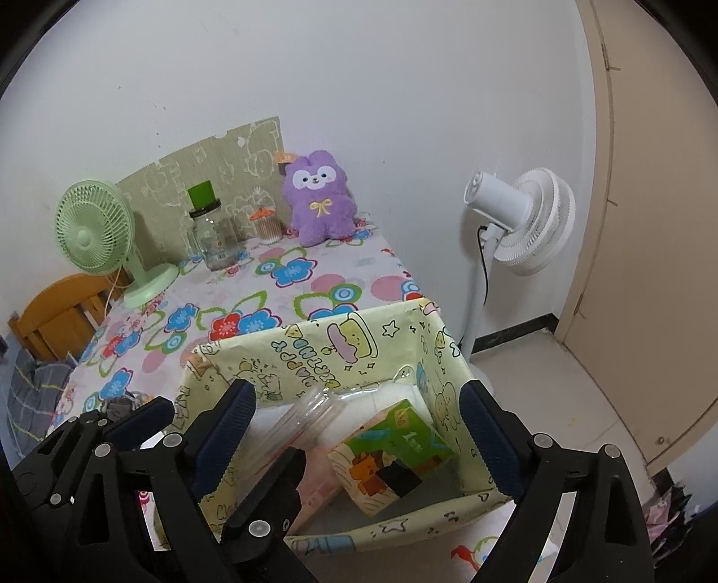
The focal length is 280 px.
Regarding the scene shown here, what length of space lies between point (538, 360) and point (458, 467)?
3.851ft

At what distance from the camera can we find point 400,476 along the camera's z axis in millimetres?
147

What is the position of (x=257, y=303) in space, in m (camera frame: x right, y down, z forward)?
(-0.153, -0.007, 0.408)

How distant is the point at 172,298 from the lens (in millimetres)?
478

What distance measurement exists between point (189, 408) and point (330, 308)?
0.780 ft

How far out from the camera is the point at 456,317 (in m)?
0.96

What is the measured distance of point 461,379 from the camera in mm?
147

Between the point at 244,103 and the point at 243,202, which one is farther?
the point at 243,202

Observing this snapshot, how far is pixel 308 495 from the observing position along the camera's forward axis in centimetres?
16.3

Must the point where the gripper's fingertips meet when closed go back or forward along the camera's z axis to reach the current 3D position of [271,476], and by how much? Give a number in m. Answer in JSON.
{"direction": "back", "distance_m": 0.047}

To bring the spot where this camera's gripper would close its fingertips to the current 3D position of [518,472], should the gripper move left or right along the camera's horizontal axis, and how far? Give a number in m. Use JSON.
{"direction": "right", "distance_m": 0.044}

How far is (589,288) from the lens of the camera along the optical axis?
0.83m

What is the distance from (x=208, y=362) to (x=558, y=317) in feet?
4.56

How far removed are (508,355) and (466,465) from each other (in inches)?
45.29

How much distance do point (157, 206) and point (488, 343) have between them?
1306 mm

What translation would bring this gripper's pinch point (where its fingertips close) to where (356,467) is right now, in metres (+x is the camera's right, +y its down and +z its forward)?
(-0.002, 0.065, 0.025)

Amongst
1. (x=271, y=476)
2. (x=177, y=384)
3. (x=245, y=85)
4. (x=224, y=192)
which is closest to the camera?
(x=271, y=476)

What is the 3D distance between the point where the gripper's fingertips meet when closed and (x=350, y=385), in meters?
0.11

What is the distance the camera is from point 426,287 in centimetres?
85.3

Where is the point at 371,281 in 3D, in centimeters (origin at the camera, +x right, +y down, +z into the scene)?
(2.1, -3.9, 40.9)

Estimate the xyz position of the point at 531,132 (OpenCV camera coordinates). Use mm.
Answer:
(523, -526, 579)

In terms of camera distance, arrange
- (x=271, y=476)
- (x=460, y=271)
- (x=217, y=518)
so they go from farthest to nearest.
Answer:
(x=460, y=271) → (x=217, y=518) → (x=271, y=476)

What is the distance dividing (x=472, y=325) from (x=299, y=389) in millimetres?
765

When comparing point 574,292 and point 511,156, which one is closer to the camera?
point 511,156

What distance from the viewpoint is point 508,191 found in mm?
519

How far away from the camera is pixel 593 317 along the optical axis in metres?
0.84
